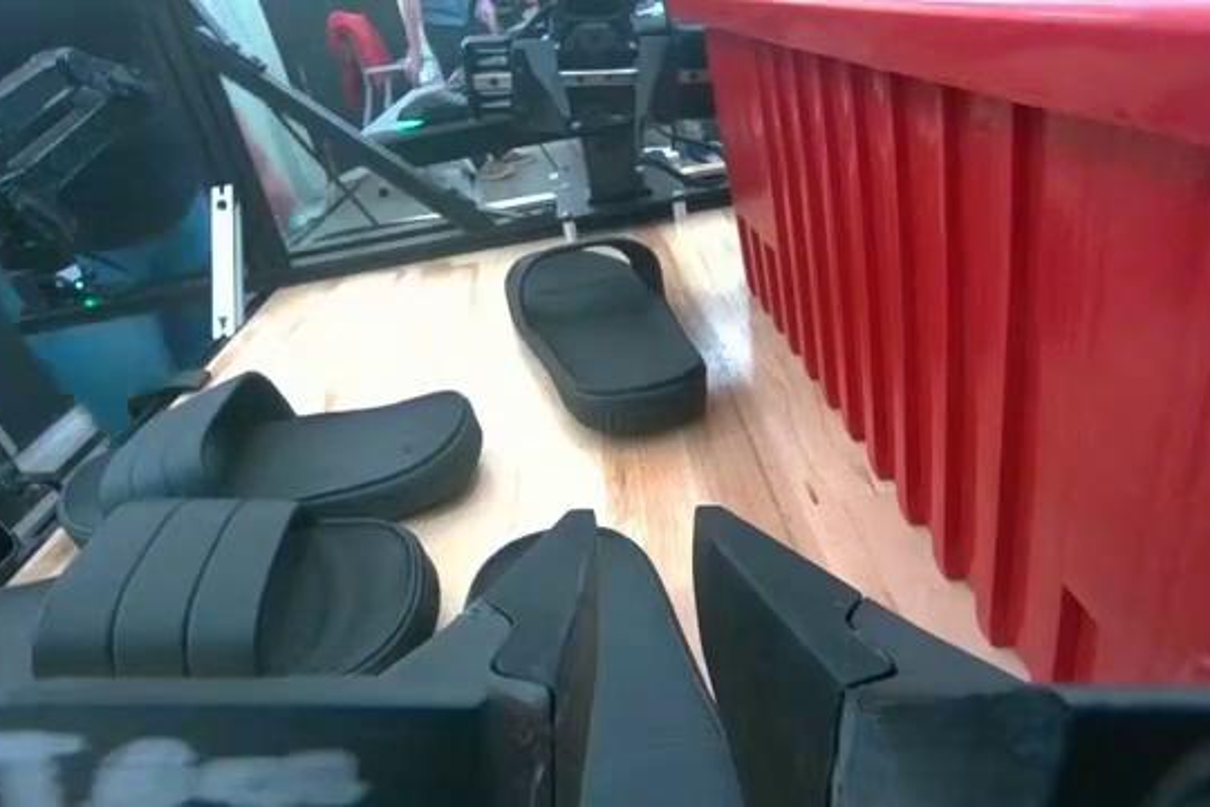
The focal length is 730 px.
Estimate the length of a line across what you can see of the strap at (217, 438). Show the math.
True size ≈ 11.3 cm
Endpoints: (102, 496), (288, 403)
Size in pixels = √((288 - 102)² + (496 - 403)²) = 208 px
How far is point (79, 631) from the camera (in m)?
0.249
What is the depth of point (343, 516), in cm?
35.0
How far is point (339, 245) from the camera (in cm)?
76.1
